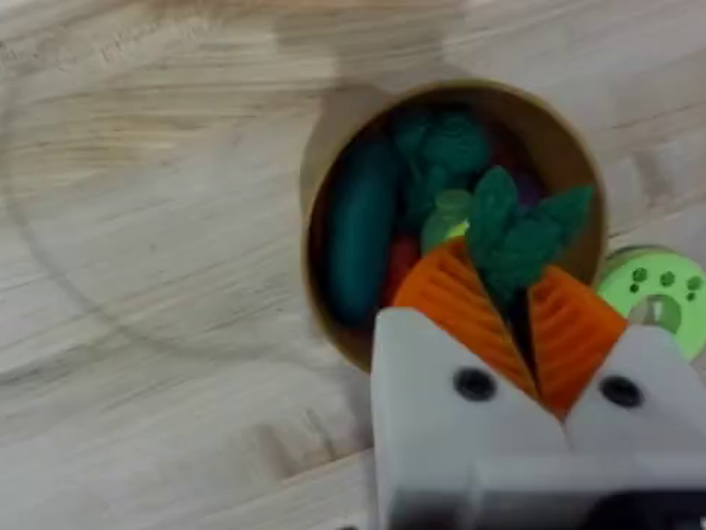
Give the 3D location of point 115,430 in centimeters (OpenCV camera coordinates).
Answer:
(-14.9, 10.4, 33.6)

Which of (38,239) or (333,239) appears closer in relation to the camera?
(333,239)

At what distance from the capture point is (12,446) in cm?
33.1

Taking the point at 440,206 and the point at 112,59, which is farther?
the point at 112,59

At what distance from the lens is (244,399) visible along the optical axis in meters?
0.341

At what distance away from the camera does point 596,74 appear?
1.088 feet

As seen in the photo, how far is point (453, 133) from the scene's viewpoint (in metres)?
0.253

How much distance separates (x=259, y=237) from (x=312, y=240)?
0.077 meters

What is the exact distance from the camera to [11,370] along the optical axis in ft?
1.066

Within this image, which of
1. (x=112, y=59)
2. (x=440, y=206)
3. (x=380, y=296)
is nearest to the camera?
(x=440, y=206)

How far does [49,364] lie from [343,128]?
0.229m

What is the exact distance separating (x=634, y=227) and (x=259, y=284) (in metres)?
0.244

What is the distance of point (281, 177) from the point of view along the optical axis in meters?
0.323

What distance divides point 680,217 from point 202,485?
35.7 cm

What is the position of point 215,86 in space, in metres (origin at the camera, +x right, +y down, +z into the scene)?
(-0.080, -0.104, 0.313)

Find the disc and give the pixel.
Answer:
[655, 295]

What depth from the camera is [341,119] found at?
32.2cm

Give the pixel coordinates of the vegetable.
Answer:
[518, 223]

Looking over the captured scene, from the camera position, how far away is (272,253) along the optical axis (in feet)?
1.080
